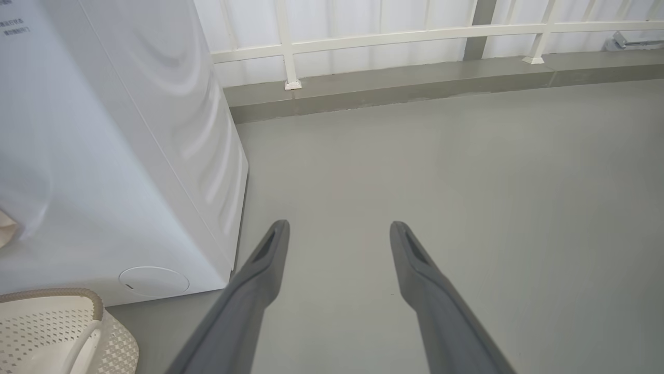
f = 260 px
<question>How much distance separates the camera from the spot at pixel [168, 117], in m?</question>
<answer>approx. 0.342 m</answer>
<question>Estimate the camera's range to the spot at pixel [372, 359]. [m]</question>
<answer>approx. 0.385 m</answer>
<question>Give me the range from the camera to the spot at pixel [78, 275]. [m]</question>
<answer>approx. 0.384 m</answer>
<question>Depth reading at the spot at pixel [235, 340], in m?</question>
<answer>approx. 0.057 m</answer>
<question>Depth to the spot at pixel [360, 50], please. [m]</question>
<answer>approx. 1.081 m</answer>
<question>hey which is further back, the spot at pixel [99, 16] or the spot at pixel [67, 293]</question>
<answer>the spot at pixel [67, 293]</answer>
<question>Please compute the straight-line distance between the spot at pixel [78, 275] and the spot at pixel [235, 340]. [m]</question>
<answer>approx. 0.499 m</answer>
